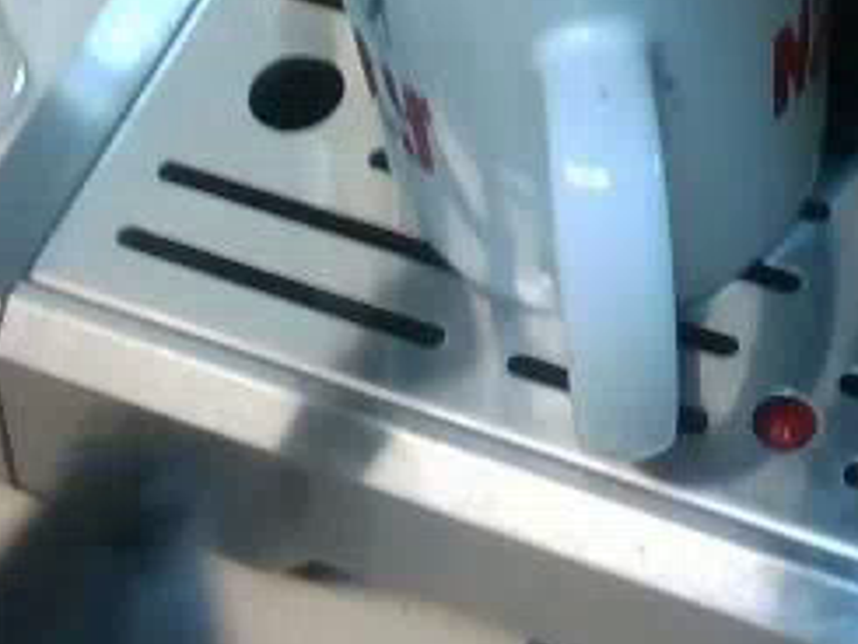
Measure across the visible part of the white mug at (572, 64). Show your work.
Actual size: about 7.7 cm
Edges: (360, 57), (825, 73)
Size in pixels = sqrt((825 - 360)^2 + (73 - 57)^2) = 465 px
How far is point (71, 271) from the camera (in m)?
0.390
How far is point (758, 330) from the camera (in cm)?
36.8
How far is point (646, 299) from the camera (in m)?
0.294
